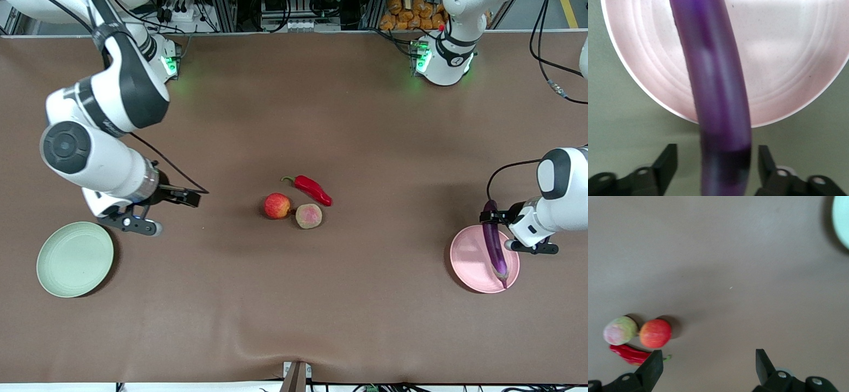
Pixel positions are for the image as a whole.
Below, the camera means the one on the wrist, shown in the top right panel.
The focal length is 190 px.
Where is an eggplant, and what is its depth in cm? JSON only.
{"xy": [716, 82], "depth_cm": 12.9}
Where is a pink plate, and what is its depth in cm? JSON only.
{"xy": [806, 57], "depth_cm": 17.6}
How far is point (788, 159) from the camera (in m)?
0.228
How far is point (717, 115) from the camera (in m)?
0.134
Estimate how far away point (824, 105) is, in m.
0.207
